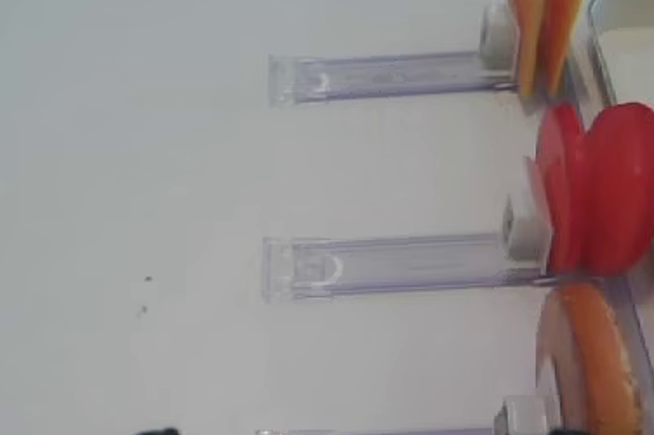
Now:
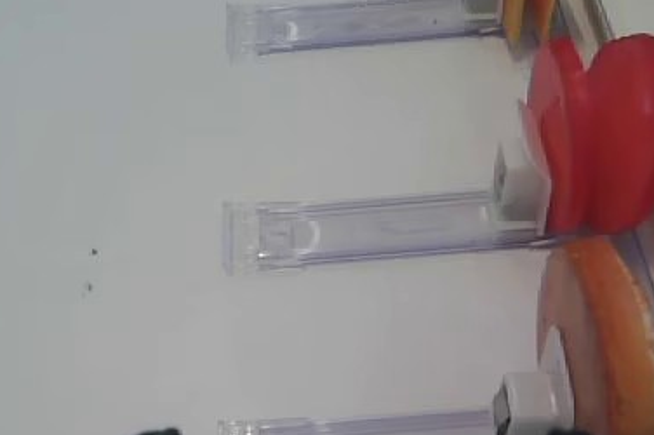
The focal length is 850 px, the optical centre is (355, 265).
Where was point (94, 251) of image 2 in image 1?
[147, 279]
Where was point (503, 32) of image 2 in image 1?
[516, 88]
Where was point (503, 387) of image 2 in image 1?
[504, 408]
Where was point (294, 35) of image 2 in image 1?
[326, 86]
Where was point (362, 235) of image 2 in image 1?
[384, 269]
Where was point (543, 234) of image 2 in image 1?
[545, 273]
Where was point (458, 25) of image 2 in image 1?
[476, 80]
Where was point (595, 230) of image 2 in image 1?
[590, 272]
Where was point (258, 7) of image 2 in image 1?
[295, 59]
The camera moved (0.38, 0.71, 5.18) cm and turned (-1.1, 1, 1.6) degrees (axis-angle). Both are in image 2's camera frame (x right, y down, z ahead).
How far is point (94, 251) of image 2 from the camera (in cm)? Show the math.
Same point in image 1: (147, 279)
Lens distortion: small
Without the rotation = (147, 279) rotated by (1.1, -1, -1.6) degrees = (131, 269)
Shift in x = 131 - 94 = 37 px
Pixels from centre = 131 - 355 = -224 px
Depth = (focal length · move right - pixels from centre · move ahead) / shift = (850 · 0.38 - (-224) · 5.18) / 37 = (323 - (-1160.32)) / 37 = 1483.32 / 37 = 40.1 cm
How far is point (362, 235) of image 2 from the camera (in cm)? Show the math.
Same point in image 1: (384, 269)
Lens distortion: small
Without the rotation = (384, 269) rotated by (1.1, -1, -1.6) degrees = (369, 252)
Shift in y = 252 - 235 = 17 px
Pixels from centre = 252 - 265 = -13 px
Depth = (focal length · move down - pixels from centre · move ahead) / shift = (850 · 0.71 - (-13) · 5.18) / 17 = (603.5 - (-67.34)) / 17 = 670.84 / 17 = 39.5 cm
